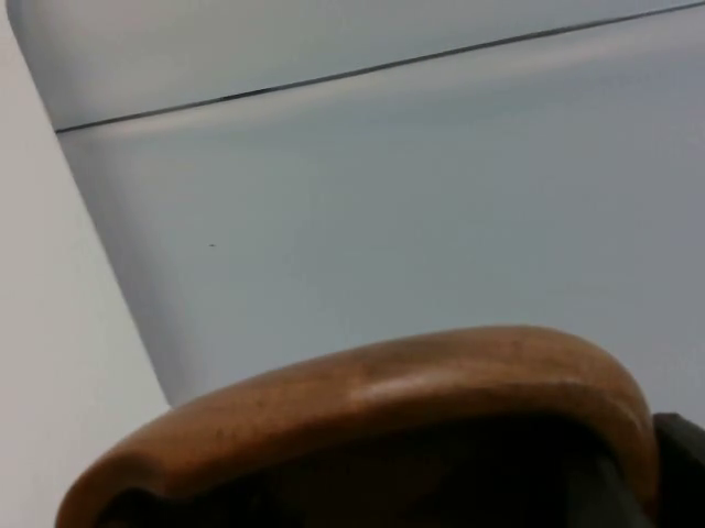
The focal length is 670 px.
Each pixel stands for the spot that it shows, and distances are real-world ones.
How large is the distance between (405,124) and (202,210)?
184 millimetres

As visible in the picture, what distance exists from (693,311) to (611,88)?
0.170 metres

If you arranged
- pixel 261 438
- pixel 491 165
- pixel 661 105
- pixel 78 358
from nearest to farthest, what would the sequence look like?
pixel 261 438, pixel 661 105, pixel 491 165, pixel 78 358

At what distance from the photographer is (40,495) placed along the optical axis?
1.563 feet

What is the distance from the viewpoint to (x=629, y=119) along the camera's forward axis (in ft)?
1.385

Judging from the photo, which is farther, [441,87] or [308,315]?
[308,315]

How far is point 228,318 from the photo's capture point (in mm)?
587

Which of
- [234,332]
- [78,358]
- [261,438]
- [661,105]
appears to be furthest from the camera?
[234,332]

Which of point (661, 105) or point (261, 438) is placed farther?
point (661, 105)

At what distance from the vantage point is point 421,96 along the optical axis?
0.449 meters

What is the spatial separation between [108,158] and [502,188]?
1.019 ft

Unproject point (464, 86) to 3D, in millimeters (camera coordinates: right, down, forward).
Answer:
(74, -128, 439)

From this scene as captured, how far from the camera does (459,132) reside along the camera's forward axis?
0.454m

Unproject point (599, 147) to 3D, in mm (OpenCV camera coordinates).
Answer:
(160, -87, 435)

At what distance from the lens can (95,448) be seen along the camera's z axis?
1.744 ft

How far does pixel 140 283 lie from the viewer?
23.47 inches

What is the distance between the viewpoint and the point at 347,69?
45.4 centimetres

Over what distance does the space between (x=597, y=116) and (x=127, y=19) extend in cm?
32.9

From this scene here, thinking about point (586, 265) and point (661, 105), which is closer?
point (661, 105)

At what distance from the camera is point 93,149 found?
21.33 inches

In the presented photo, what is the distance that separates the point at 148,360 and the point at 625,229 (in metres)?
0.410

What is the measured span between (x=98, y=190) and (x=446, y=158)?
11.46 inches

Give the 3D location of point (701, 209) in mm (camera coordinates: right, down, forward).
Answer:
(226, -48, 438)
